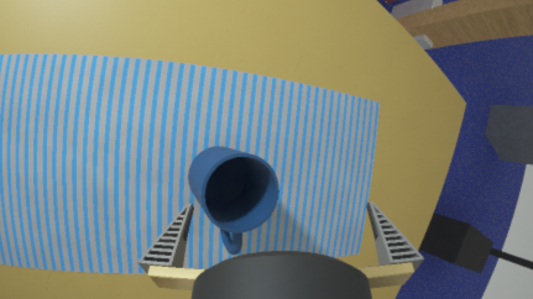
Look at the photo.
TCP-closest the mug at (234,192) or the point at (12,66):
mug at (234,192)
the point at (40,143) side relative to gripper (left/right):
left
